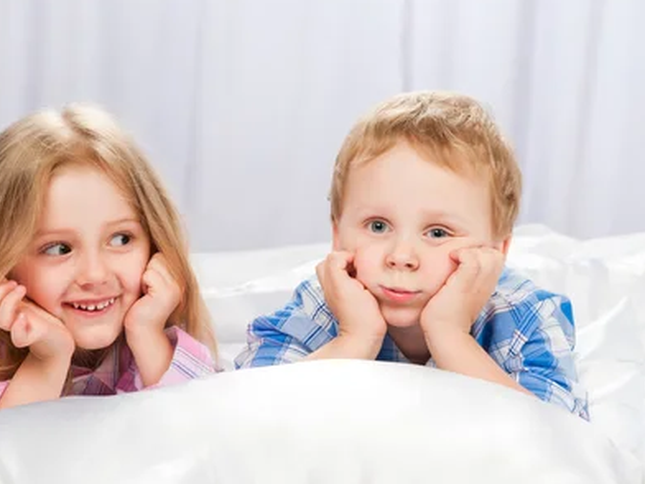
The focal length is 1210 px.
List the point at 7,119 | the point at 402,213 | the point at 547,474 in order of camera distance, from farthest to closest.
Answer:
1. the point at 7,119
2. the point at 402,213
3. the point at 547,474

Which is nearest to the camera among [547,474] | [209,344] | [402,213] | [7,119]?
[547,474]

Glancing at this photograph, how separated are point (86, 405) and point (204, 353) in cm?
32

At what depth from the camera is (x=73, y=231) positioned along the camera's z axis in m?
1.19

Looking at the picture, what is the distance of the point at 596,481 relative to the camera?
87 cm

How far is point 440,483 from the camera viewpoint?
85cm

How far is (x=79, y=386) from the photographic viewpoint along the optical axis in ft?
4.30

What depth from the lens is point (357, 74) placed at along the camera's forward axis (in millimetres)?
3134

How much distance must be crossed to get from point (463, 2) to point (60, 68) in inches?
41.5

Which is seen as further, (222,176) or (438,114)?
(222,176)

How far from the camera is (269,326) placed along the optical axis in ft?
4.50

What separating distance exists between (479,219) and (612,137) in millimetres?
2061

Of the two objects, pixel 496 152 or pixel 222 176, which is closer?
pixel 496 152

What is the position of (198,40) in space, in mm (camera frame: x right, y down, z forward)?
(-322, -523, 3119)

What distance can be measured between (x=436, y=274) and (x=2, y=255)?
0.43 meters

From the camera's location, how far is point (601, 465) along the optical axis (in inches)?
35.4

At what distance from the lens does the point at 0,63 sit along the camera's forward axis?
10.2 feet

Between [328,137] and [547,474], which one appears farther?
[328,137]

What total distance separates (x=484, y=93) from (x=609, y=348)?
1715 millimetres

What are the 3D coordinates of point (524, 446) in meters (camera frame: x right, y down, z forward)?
(0.14, 0.15, 0.87)

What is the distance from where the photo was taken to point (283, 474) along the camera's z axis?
0.86 m

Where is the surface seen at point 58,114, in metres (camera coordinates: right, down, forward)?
(-0.29, -0.14, 1.30)

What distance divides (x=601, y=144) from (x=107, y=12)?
133cm
